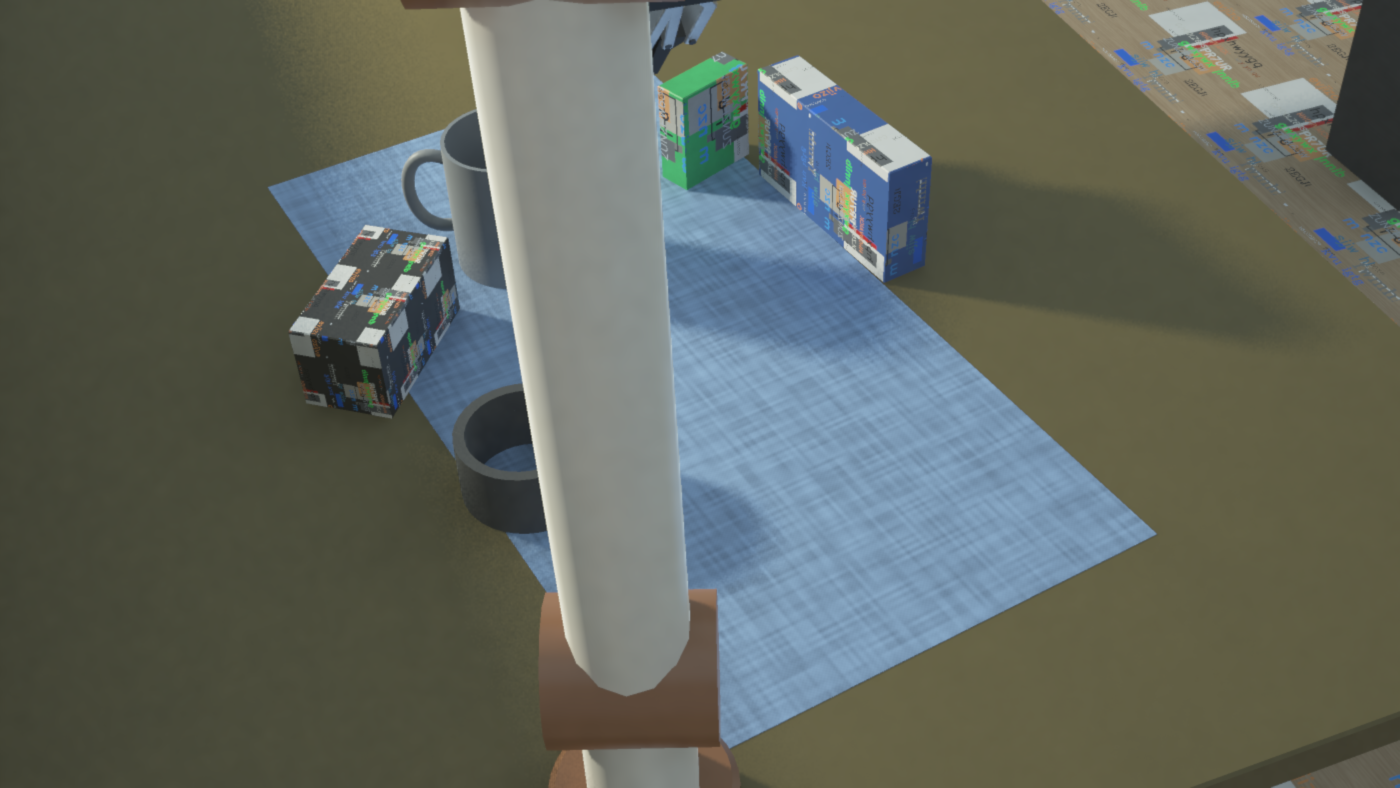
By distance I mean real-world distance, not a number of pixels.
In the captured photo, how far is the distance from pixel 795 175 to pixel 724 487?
31.7 centimetres

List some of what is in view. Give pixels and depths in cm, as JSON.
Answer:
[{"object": "box", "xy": [375, 321], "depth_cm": 113.9}]

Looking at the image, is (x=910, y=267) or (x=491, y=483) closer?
(x=491, y=483)

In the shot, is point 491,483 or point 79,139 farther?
point 79,139

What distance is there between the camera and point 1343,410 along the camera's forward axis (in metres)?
1.139

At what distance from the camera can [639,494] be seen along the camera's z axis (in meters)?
0.687

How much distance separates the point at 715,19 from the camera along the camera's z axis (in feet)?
5.107

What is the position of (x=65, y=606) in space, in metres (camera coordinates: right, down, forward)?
(-0.392, 0.131, 1.047)

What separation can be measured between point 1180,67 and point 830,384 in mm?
1864

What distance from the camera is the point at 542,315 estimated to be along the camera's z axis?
60.9 cm

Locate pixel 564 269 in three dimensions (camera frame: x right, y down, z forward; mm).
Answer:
(-47, -43, 587)

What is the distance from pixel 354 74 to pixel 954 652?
0.812 m

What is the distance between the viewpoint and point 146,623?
103.4 centimetres

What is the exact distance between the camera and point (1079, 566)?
1042mm

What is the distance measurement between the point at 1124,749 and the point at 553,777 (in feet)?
1.037

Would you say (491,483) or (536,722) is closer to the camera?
(536,722)

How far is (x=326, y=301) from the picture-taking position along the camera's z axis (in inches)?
45.54

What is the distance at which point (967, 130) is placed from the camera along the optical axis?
4.613ft
